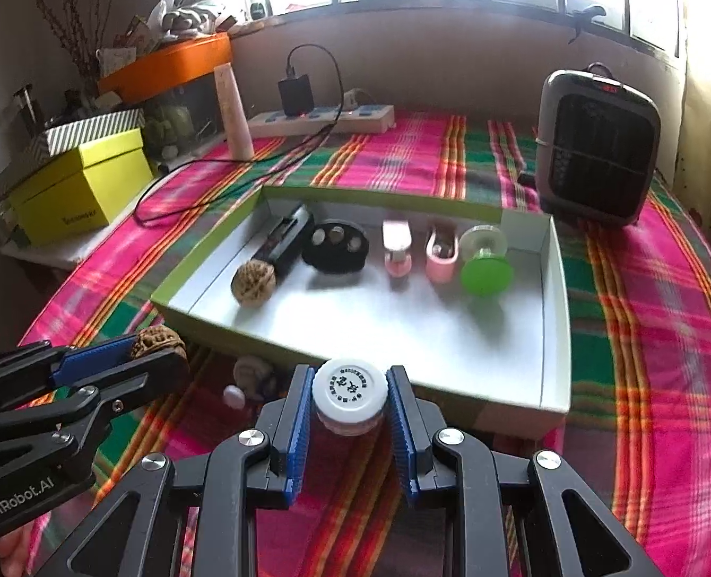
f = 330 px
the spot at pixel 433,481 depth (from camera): 6.7 centimetres.
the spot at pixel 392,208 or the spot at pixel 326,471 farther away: The spot at pixel 392,208.
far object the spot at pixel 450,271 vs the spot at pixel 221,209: The spot at pixel 221,209.
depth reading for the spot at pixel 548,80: 20.3 centimetres.
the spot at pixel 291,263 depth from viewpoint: 24.0 centimetres.
